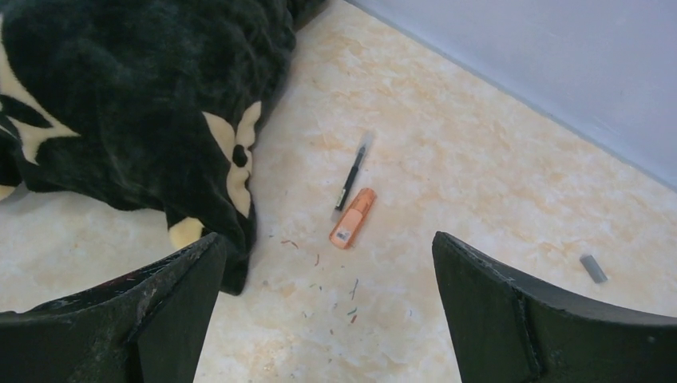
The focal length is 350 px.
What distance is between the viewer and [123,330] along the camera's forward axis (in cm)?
7.6

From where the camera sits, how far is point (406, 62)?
0.554 meters

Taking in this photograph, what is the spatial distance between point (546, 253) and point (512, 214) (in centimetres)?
5.8

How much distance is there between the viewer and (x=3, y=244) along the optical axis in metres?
0.434

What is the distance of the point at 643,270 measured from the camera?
0.392 metres

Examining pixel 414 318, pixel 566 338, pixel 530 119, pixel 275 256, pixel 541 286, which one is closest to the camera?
pixel 566 338

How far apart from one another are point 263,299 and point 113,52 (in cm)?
29.3

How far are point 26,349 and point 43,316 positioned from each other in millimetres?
10

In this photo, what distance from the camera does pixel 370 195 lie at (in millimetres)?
437

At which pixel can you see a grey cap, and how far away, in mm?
[593, 268], 388 mm

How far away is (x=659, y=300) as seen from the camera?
0.377 meters

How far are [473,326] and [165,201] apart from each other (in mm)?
336

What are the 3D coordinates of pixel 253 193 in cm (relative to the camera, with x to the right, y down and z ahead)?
(-11.2, 0.0, 45.5)

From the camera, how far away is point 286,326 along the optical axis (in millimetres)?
378

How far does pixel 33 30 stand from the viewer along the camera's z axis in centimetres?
31.7

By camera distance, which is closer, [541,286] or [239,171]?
[541,286]

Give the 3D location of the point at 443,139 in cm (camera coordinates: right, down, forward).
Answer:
(14.7, -7.7, 48.4)

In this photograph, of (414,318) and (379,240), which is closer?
(414,318)
